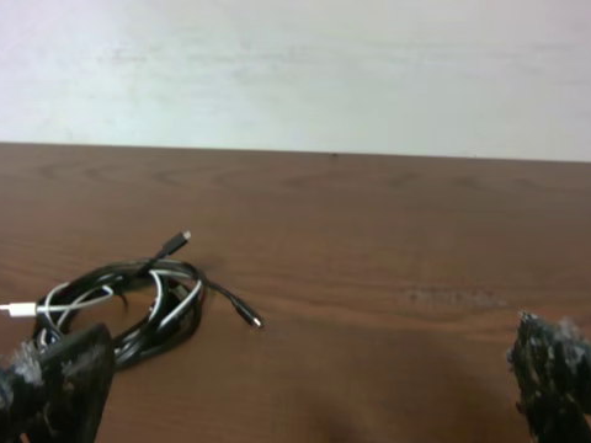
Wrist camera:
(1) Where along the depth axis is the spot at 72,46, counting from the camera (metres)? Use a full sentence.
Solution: Along the camera's viewing axis, the spot at 72,46 is 0.607 m out.
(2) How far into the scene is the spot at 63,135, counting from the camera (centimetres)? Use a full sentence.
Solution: The spot at 63,135 appears at a camera distance of 69.4 cm.
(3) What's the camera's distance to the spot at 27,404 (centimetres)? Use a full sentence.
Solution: Seen from the camera, the spot at 27,404 lies at a depth of 7.1 cm.
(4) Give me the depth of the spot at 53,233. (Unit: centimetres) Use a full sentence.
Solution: The z-distance from the camera to the spot at 53,233 is 46.4 cm.
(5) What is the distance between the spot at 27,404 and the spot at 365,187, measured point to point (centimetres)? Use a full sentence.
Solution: distance from the spot at 27,404 to the spot at 365,187 is roughly 46.7 cm
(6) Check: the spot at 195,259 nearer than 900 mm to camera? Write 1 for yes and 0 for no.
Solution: 1
